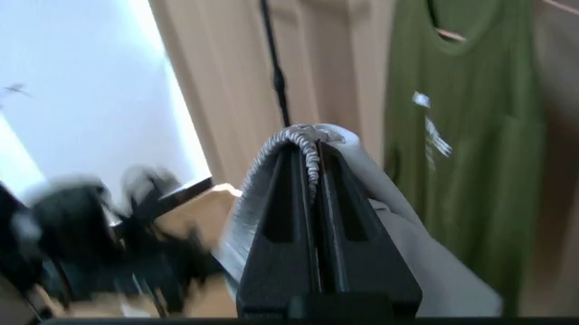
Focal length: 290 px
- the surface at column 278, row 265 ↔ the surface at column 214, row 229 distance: 152 cm
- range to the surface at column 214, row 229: 151 cm
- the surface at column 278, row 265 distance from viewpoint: 8 cm
